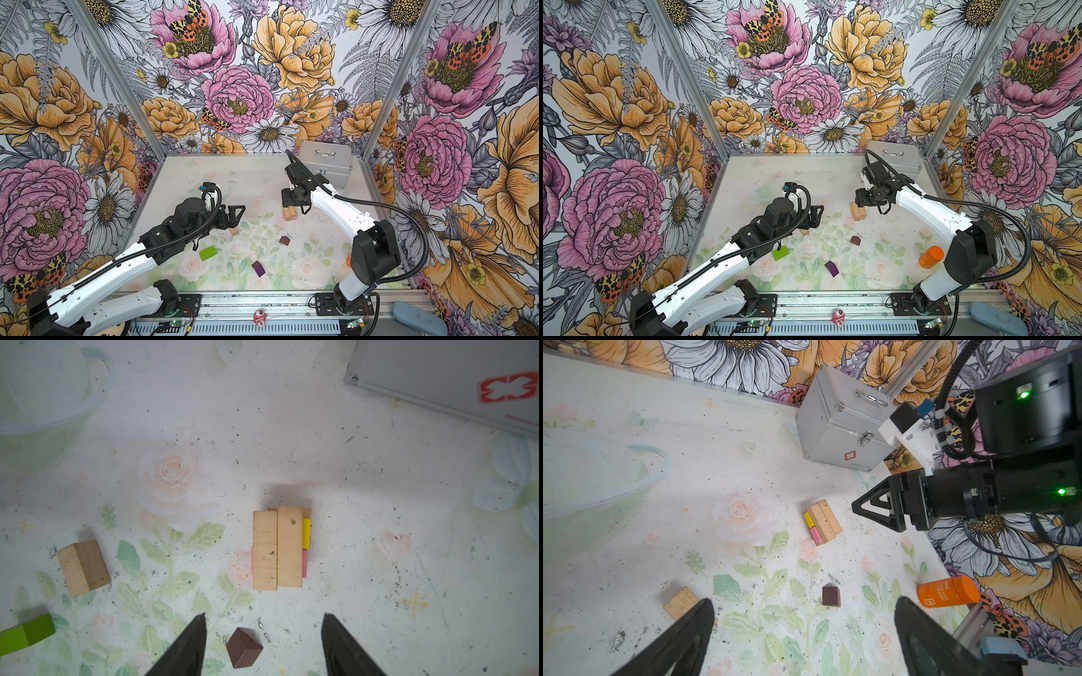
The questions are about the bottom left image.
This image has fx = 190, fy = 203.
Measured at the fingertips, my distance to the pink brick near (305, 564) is 11.5 cm.
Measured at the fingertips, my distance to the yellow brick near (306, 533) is 11.6 cm.
